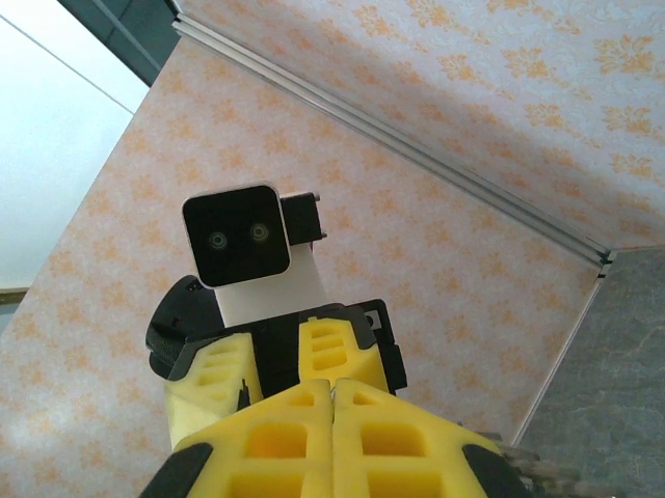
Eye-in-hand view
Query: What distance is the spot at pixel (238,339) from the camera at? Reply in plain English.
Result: It's about 16.1 centimeters away.
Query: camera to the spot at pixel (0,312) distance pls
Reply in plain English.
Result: 223.5 centimeters from the camera.
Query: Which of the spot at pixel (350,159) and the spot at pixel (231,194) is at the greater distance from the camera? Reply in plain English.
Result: The spot at pixel (350,159) is farther.
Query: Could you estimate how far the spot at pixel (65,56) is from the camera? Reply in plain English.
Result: The camera is 187.0 centimeters from the spot at pixel (65,56).
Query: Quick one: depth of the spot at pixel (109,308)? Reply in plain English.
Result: 79.5 centimeters, roughly.
